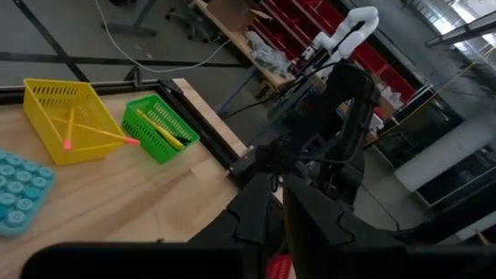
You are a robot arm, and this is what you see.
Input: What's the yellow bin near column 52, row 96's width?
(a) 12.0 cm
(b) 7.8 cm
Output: (a) 12.0 cm
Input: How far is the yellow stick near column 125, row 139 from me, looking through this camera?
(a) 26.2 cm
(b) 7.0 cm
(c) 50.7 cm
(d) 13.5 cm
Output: (c) 50.7 cm
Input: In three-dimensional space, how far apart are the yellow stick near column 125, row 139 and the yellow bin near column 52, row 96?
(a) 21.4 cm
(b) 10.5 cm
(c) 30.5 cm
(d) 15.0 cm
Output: (d) 15.0 cm
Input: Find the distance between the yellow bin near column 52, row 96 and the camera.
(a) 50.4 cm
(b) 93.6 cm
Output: (a) 50.4 cm
